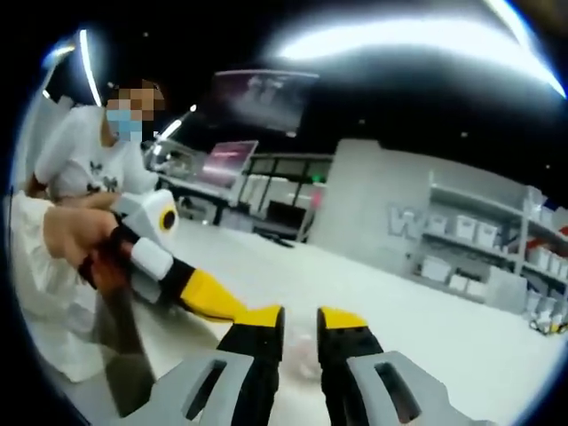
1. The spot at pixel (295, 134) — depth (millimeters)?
approximately 671 mm
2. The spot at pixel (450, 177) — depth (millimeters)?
approximately 2162 mm
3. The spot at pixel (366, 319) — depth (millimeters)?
approximately 281 mm
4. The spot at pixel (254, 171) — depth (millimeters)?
approximately 4967 mm
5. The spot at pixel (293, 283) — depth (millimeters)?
approximately 378 mm
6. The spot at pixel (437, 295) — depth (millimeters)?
approximately 685 mm
